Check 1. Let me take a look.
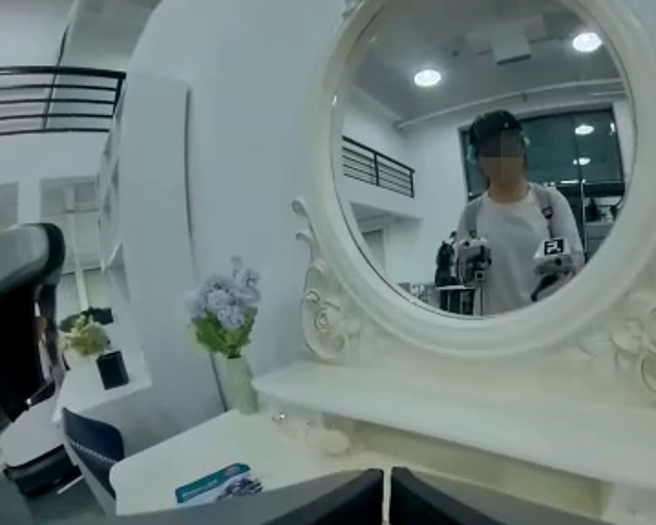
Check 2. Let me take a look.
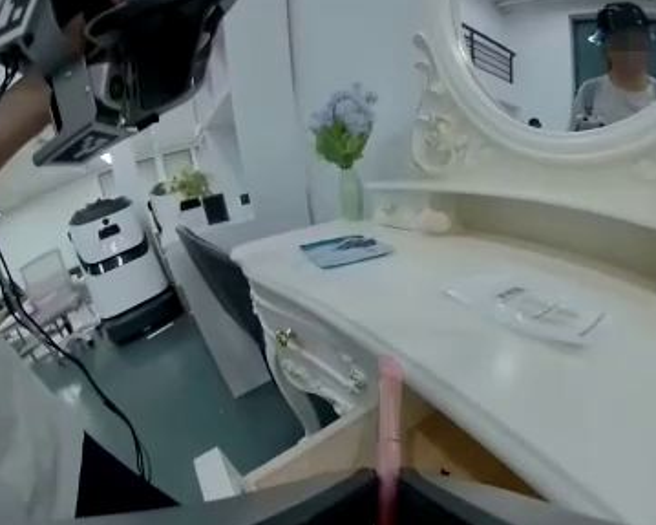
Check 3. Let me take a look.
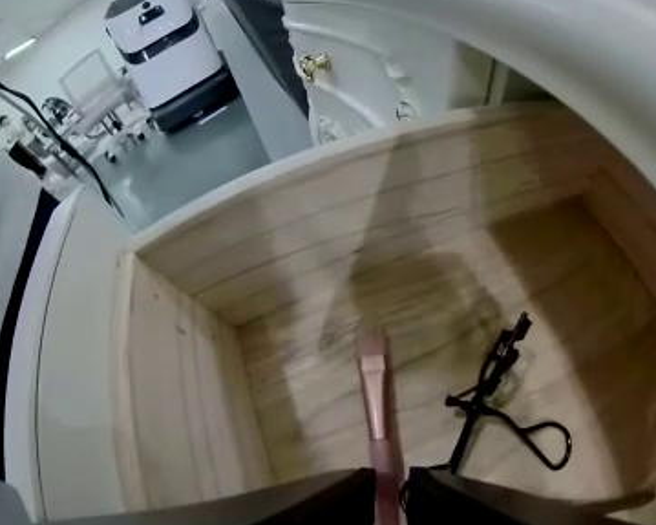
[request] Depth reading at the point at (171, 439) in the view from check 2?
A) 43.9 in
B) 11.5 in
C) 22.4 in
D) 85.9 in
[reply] A)
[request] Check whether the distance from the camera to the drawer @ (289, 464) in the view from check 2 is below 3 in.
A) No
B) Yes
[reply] A)
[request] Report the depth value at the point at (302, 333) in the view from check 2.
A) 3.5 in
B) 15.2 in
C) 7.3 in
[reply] B)
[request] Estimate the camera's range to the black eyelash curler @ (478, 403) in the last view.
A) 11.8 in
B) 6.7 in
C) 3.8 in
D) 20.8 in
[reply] C)
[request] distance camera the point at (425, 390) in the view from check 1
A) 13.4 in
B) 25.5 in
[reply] A)
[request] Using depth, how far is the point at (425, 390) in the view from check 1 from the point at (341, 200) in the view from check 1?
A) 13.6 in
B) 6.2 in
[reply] A)
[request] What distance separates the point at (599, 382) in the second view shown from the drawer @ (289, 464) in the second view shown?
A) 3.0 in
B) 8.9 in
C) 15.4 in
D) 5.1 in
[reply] B)
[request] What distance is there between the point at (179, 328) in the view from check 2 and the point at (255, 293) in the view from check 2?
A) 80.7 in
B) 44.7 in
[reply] A)
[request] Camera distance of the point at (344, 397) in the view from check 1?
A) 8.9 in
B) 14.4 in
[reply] B)
